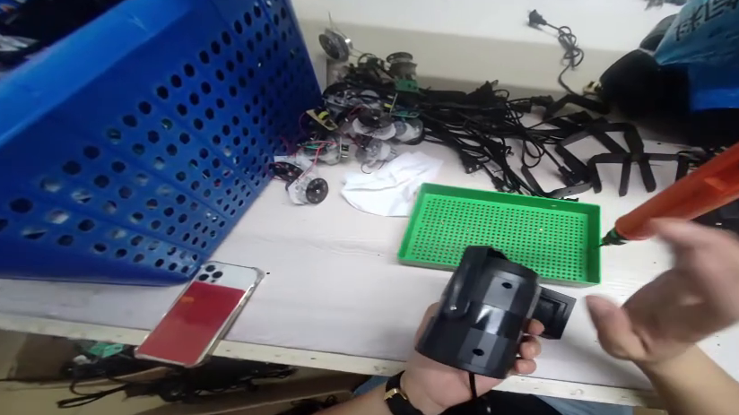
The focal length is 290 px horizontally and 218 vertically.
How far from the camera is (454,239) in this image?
367 mm

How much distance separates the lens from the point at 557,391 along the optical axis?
8.78 inches

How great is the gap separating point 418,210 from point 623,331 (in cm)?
30.2

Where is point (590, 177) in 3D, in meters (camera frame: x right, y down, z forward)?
(0.326, -0.068, 0.387)

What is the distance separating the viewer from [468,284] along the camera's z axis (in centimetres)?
18.8

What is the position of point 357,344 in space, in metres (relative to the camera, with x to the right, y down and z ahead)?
(-0.018, 0.204, 0.313)

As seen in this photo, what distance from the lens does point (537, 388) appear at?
22.9cm

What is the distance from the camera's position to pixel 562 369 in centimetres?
23.9

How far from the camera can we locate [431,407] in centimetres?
20.7

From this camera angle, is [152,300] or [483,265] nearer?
[483,265]

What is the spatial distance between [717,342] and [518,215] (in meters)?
0.319

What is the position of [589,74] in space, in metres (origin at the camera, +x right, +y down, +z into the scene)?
(0.409, -0.334, 0.533)

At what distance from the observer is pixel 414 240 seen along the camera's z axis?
37.6 cm

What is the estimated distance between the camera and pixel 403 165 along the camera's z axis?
43.2cm

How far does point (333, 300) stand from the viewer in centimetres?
36.2

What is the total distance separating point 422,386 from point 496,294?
0.136 meters

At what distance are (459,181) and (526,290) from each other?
0.279 metres

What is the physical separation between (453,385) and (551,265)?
223mm

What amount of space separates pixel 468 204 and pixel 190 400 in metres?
0.976
